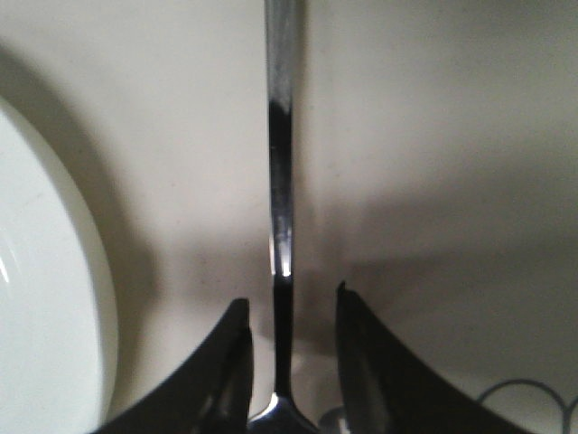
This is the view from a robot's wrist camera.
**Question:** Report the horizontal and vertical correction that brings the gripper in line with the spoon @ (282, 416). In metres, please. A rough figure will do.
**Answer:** left 0.00 m and down 0.03 m

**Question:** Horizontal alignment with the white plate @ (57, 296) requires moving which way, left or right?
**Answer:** left

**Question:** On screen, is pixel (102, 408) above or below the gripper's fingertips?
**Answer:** below

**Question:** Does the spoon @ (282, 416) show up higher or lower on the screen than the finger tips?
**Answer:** lower

